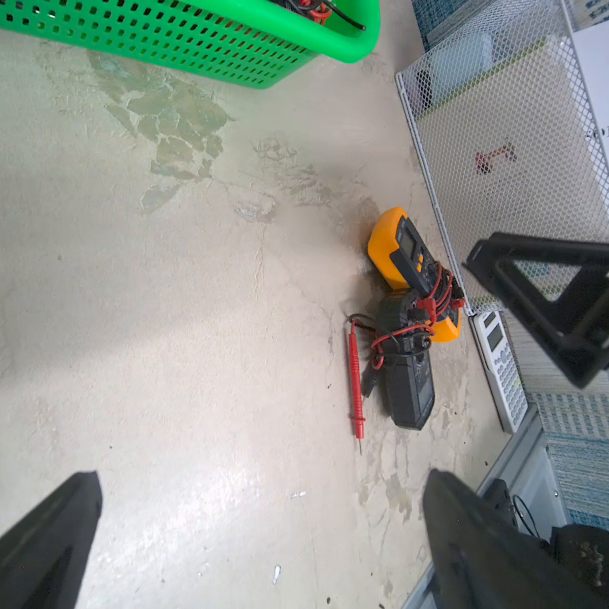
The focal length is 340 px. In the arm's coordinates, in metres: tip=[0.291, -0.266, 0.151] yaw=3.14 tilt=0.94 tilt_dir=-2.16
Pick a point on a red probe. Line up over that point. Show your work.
Red probe: at (357, 379)
Spot straight below the gripper: (126, 442)
Offset right in the image ≈ 0.197 m
Offset up in the image ≈ 0.037 m
Image right, in the arm's axes = (cos(yaw), sin(yaw)) = (cos(3.14), sin(3.14)) = (-1.000, 0.002)
Image up, in the arm's axes = (-sin(yaw), cos(yaw)) = (-0.002, -1.000)
Move = offset right * image right + offset up * image up = 0.197 * (-1.000, 0.002) + 0.037 * (-0.002, -1.000) = (-0.197, -0.037) m
Target = tip + move = (0.291, -0.266) + (-0.197, -0.037) = (0.094, -0.303) m
Distance to move = sqrt((-0.197)^2 + (-0.037)^2) = 0.200 m
Lined up before moving (within 0.02 m)? 0.200 >= 0.02, so no
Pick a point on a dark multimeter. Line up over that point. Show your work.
Dark multimeter: at (410, 379)
Spot straight below the gripper: (126, 442)
Offset right in the image ≈ 0.229 m
Offset up in the image ≈ 0.036 m
Image right, in the arm's axes = (cos(yaw), sin(yaw)) = (cos(3.14), sin(3.14)) = (-1.000, 0.002)
Image up, in the arm's axes = (-sin(yaw), cos(yaw)) = (-0.002, -1.000)
Move = offset right * image right + offset up * image up = 0.229 * (-1.000, 0.002) + 0.036 * (-0.002, -1.000) = (-0.229, -0.036) m
Target = tip + move = (0.291, -0.266) + (-0.229, -0.036) = (0.062, -0.302) m
Distance to move = sqrt((-0.229)^2 + (-0.036)^2) = 0.232 m
Lined up before moving (within 0.02 m)? 0.232 >= 0.02, so no
